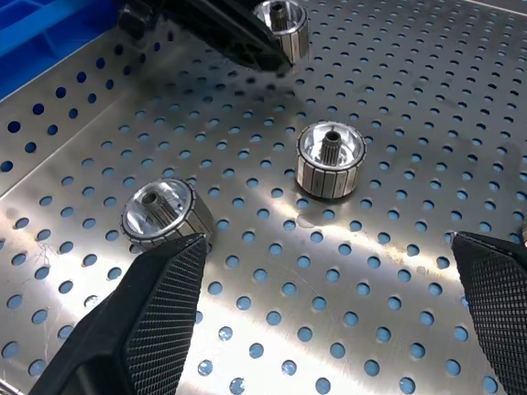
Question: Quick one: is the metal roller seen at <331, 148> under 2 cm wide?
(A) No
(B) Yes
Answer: A

